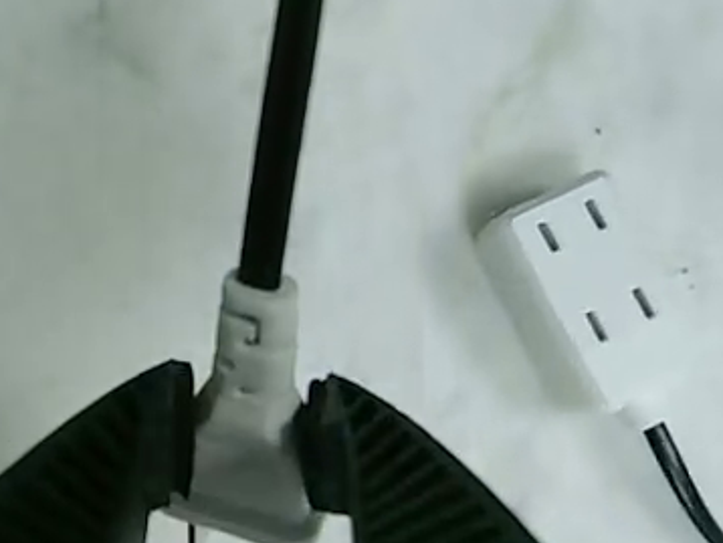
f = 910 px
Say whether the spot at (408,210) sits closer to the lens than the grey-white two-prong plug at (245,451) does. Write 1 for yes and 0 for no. 0
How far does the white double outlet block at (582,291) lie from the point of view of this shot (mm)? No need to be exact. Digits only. 211
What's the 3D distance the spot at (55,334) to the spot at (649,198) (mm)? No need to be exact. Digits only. 139
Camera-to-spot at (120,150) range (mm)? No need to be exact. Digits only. 207
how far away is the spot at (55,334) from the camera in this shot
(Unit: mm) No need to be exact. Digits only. 197
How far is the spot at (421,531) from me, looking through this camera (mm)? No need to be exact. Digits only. 100
